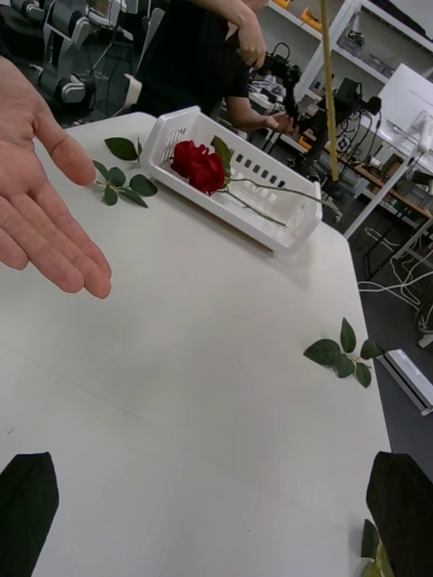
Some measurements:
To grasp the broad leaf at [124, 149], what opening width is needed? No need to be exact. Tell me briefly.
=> Around 5 cm, I'd say.
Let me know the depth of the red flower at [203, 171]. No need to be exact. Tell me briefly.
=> Depth: 75 cm.
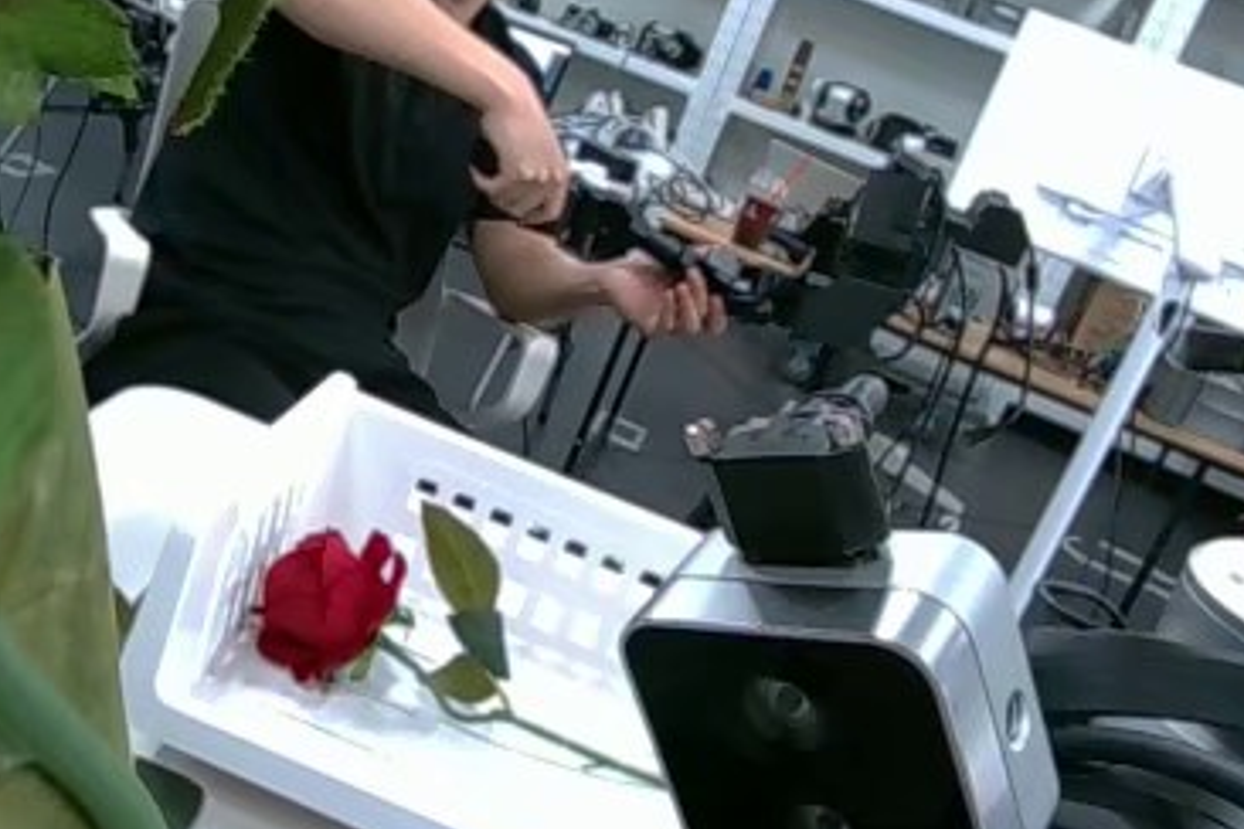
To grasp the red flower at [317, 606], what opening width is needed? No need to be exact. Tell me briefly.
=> Around 9 cm, I'd say.
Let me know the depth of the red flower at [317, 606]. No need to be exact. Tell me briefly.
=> Depth: 70 cm.
